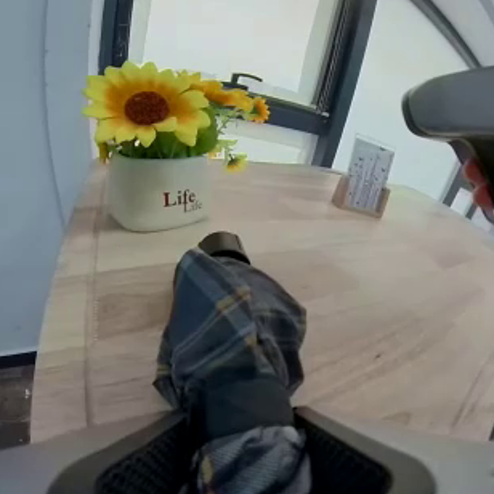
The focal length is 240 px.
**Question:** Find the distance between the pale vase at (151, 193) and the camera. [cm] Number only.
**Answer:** 22

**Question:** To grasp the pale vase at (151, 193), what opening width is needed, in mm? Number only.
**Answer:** 71

